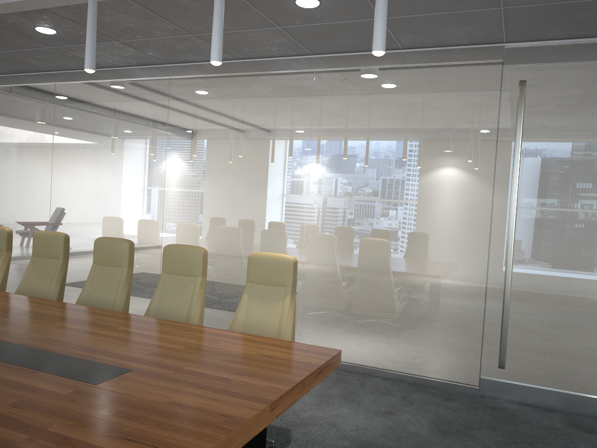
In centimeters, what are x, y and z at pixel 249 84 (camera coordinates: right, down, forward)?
(-59, -167, 619)

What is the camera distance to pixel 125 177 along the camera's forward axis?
6.94 metres

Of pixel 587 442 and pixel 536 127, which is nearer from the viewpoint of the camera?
pixel 587 442

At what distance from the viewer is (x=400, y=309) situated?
18.1ft

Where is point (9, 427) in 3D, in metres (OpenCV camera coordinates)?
(-1.11, 0.78, 1.98)

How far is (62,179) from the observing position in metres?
7.39

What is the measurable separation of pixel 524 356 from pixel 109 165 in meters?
5.60

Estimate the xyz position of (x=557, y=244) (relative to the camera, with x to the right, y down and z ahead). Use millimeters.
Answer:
(2476, 198, 4951)

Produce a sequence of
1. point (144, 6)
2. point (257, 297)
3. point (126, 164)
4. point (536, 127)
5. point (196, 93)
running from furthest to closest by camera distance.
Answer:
point (126, 164) → point (196, 93) → point (536, 127) → point (144, 6) → point (257, 297)

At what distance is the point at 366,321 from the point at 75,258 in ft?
14.0

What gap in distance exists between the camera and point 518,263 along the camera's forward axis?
16.7ft

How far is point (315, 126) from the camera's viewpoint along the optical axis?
587cm

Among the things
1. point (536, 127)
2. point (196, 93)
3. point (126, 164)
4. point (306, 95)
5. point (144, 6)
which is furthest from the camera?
point (126, 164)

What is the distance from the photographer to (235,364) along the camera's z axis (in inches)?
114

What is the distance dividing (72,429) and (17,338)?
57.2 inches

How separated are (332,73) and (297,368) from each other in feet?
12.6

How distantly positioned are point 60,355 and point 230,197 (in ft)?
11.9

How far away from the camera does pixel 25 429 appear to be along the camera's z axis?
77.6 inches

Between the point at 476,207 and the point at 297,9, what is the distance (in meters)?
2.57

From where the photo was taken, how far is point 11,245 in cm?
538

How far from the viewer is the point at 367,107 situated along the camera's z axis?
18.5 ft

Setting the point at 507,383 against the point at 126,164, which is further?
the point at 126,164
